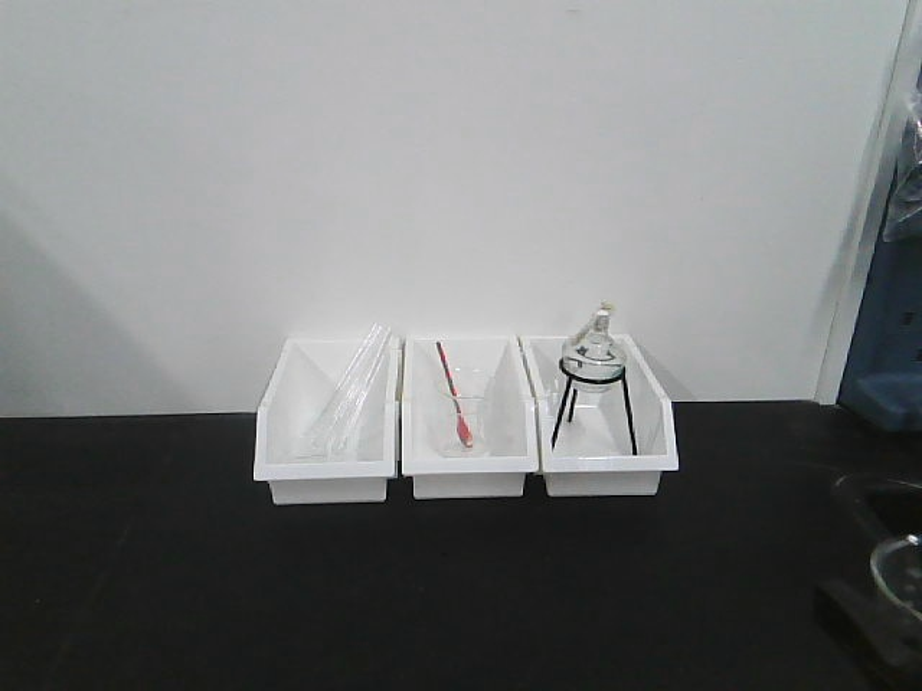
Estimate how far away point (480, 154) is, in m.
0.882
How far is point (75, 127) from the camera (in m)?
0.847
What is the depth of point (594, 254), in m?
0.940
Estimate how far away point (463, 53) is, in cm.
83.4
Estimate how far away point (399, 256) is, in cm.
93.3
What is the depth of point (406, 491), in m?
0.849
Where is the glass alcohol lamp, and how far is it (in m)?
(594, 344), 0.851 m
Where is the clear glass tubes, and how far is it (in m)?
(356, 390), 0.970 m
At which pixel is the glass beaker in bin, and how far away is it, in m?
(461, 418), 0.927 m
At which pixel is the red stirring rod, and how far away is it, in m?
(463, 426), 0.928 m
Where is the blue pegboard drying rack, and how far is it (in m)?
(882, 380), 0.998 m
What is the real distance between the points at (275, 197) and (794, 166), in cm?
66.4
